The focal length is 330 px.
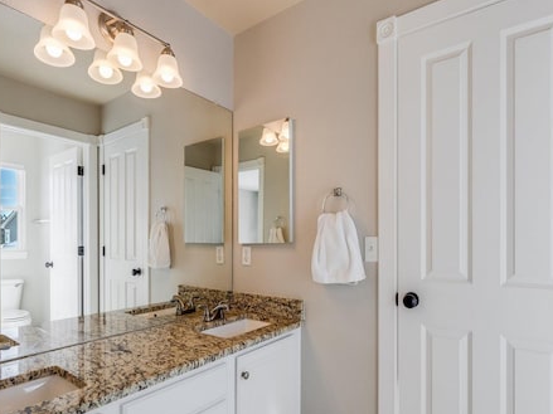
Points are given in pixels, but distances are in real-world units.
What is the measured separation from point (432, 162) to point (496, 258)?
17.6 inches

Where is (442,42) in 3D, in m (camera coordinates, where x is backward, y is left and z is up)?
(-1.45, -0.67, 0.66)

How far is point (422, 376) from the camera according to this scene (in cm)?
136

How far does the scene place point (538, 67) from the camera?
1.26m

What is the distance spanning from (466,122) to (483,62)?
222 mm

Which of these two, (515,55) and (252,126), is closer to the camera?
(515,55)

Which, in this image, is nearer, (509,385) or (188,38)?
(509,385)

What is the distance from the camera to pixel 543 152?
1.23 meters

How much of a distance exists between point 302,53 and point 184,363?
161 cm

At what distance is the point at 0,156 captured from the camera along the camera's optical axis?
44.0 inches

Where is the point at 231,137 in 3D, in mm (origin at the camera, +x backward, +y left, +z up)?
(-2105, 287, 418)

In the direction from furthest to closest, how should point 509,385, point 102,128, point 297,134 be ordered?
point 297,134 → point 102,128 → point 509,385

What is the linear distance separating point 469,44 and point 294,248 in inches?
45.0

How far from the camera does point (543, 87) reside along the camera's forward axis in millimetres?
1247

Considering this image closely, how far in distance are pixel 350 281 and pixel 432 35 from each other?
42.4 inches

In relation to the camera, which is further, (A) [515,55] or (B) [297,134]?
(B) [297,134]

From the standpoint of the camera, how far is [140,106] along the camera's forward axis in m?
1.61

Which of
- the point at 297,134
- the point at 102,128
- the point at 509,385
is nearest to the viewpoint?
the point at 509,385

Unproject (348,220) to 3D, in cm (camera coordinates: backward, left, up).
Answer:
(-154, -33, -7)

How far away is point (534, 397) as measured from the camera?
1157 mm

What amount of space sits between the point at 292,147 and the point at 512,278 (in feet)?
3.74

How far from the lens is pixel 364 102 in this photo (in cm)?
162

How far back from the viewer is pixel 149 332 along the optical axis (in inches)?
55.6
